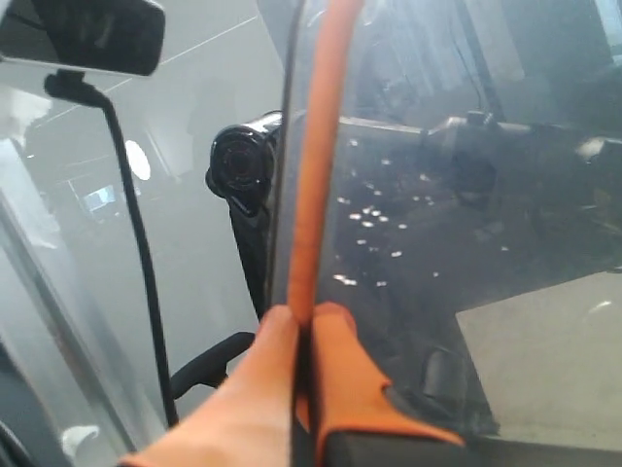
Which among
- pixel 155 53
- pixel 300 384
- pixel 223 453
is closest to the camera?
pixel 223 453

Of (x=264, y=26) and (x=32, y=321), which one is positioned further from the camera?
(x=264, y=26)

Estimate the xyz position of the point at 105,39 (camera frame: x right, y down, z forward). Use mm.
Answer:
(-52, -44, 122)

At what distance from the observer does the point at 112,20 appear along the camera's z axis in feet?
0.396

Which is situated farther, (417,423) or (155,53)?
(155,53)

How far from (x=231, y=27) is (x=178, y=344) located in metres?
0.981

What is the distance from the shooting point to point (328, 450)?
0.207 ft

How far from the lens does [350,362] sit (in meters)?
0.088

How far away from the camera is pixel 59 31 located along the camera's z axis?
10.5 cm

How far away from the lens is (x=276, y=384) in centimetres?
8.0

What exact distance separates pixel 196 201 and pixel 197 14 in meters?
0.555

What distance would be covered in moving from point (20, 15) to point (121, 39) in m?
0.038

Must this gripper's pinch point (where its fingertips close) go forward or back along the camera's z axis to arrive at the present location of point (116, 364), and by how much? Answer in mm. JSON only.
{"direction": "forward", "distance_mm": 38}

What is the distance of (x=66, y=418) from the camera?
13.3 cm

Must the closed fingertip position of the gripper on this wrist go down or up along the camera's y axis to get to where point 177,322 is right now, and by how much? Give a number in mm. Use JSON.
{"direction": "down", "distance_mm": 305}

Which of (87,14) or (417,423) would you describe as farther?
(87,14)

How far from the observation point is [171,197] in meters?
1.459

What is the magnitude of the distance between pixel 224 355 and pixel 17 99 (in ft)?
3.462

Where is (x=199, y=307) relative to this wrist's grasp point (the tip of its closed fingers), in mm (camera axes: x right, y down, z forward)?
(-337, 261, 1355)

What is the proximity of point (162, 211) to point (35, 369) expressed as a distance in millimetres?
1381

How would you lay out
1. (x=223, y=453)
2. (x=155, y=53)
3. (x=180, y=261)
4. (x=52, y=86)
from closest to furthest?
(x=223, y=453) → (x=52, y=86) → (x=155, y=53) → (x=180, y=261)

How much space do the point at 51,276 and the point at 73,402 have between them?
0.037m

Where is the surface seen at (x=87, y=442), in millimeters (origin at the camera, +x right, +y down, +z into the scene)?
(-62, 64, 136)

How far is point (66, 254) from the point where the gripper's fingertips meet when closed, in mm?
87

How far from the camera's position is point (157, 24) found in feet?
0.467

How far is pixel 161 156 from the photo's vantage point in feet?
4.760

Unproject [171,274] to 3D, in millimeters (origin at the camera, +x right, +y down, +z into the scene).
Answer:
(-424, 190, 1473)
